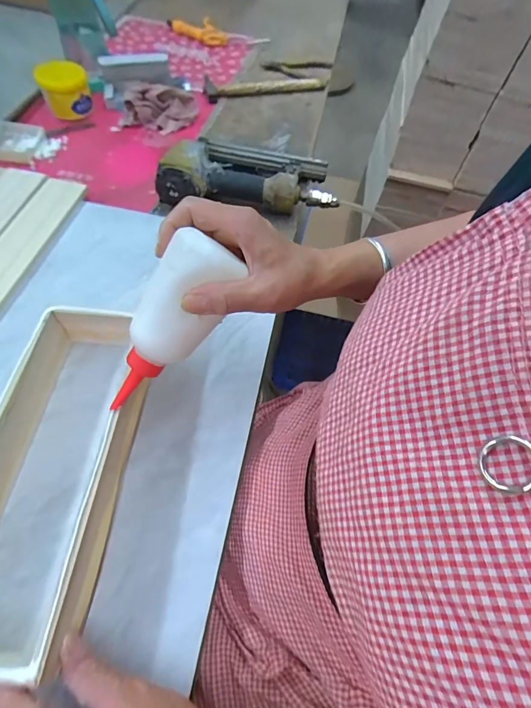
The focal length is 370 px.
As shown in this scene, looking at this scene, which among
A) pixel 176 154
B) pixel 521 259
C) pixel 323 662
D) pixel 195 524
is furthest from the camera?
pixel 176 154

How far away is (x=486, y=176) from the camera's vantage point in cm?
53.6

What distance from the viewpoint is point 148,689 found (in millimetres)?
235

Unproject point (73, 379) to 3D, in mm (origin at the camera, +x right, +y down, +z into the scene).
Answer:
(-196, 26, 379)

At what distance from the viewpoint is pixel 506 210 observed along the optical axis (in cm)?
17.1

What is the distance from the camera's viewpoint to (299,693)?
28.0 centimetres

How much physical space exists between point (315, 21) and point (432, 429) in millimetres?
1193

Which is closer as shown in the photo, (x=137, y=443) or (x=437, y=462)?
(x=437, y=462)

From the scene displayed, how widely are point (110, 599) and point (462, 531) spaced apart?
280 mm

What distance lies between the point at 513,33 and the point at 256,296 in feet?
1.51

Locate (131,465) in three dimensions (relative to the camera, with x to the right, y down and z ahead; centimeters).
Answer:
(-12.2, 10.1, 33.7)

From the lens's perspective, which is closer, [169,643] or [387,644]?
[387,644]

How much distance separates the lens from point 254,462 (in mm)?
372

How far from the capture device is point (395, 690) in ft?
0.45

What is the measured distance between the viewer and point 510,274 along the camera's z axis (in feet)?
0.50

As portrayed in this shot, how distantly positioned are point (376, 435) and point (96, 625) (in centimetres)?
27.2

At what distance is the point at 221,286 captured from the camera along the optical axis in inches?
10.41

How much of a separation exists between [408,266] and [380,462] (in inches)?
4.66

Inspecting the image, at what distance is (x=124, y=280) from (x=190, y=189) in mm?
159

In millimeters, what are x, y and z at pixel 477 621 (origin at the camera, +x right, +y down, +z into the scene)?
(69, 87, 120)

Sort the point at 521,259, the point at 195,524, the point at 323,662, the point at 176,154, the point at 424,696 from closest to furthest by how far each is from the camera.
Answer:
the point at 424,696, the point at 521,259, the point at 323,662, the point at 195,524, the point at 176,154

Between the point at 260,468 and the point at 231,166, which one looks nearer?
the point at 260,468

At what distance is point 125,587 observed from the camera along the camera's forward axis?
0.30 metres
